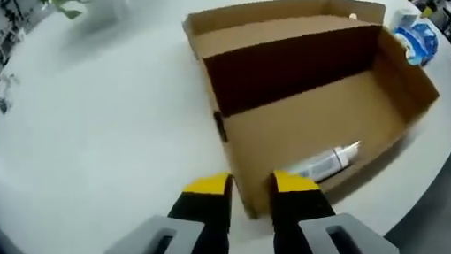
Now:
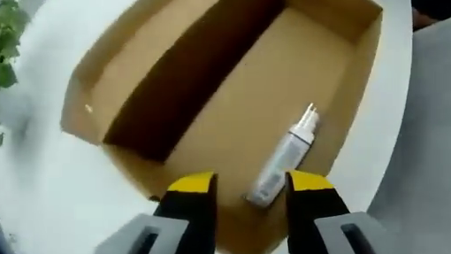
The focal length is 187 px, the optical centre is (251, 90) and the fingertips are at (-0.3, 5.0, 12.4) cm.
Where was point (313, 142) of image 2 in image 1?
[345, 169]
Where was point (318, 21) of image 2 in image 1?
[387, 92]
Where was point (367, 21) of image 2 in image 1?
[423, 103]
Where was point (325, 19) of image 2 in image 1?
[393, 91]
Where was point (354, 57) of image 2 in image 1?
[401, 130]
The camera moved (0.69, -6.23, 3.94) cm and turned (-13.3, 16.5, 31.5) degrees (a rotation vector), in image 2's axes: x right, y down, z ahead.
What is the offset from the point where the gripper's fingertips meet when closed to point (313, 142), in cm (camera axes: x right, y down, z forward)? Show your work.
Same point in image 1: (345, 169)
Lens distortion: noticeable, but triangulation still works here
With the camera's turn undone = (345, 169) rotated by (13.3, -16.5, -31.5) degrees = (297, 80)
Shift in y = 80 - 142 = -62 px
Pixels from centre = 80 - 90 = -10 px
Depth = (focal length × move down - pixels from centre × move ahead) / shift = (187 × (-6.23) - (-10) × 3.94) / (-62) = (-1165.01 - (-39.4)) / (-62) = -1125.61 / (-62) = 18.2 cm
Right of the camera ≈ 6.4 cm
Down from the camera ≈ 5.5 cm
From the fingertips = (right, down, depth) - fingertips = (6.4, 5.5, 18.2) - (-0.3, 5.0, 12.4) = (6.7, 0.5, 5.8) cm
If I closed now, would that point be between the fingertips? no
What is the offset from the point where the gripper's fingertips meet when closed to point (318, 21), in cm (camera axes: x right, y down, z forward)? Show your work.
Same point in image 1: (387, 92)
Lens distortion: too large to triangulate
Estimated depth ≈ 25.9 cm
Right of the camera ≈ 10.2 cm
Down from the camera ≈ -10.5 cm
From the fingertips = (right, down, depth) - fingertips = (10.2, -10.5, 25.9) - (-0.3, 5.0, 12.4) = (10.5, -15.5, 13.5) cm
If I closed now, would that point be between the fingertips? no
